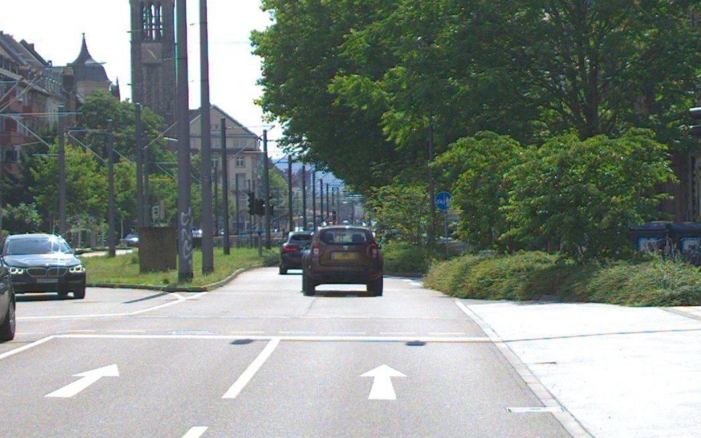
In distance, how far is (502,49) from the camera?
79.9 m

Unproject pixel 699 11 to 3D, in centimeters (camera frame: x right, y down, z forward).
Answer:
(1193, -705, 7837)

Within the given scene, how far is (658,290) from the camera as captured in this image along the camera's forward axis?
39.9 m

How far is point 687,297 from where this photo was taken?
3876cm

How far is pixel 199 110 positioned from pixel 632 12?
22.4 meters

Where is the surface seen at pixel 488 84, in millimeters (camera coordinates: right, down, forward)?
(4439, -4268, 73902)

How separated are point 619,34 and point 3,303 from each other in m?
50.4

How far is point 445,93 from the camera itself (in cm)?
7401

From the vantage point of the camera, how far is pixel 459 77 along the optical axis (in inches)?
2922

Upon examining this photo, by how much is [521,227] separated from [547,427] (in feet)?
114

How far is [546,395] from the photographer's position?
21.6m

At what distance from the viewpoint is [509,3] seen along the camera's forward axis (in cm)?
7416

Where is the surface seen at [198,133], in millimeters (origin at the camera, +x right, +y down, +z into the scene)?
(-3745, -2105, 57082)

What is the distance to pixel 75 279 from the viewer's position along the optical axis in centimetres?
5188

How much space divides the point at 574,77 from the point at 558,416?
2323 inches

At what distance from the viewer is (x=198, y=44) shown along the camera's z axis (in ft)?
187

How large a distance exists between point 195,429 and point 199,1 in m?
39.8
